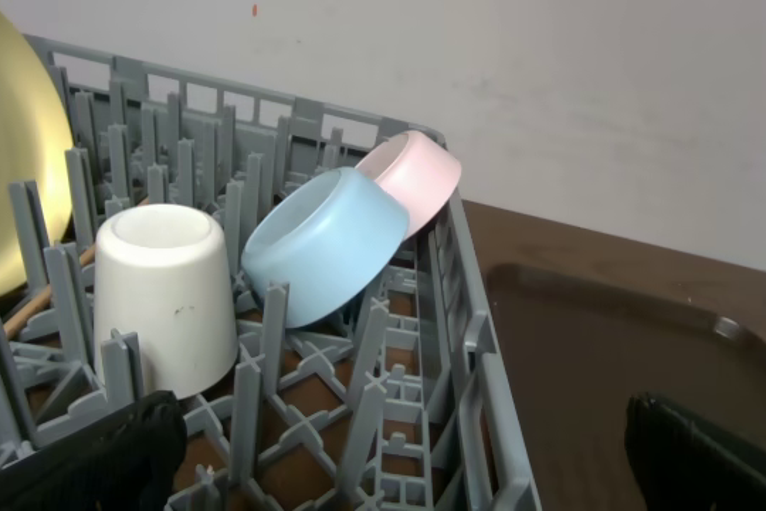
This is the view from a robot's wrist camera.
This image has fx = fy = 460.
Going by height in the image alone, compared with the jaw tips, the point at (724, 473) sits lower.
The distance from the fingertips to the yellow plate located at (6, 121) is 38.5 centimetres.
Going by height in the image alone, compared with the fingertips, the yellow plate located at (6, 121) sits higher.
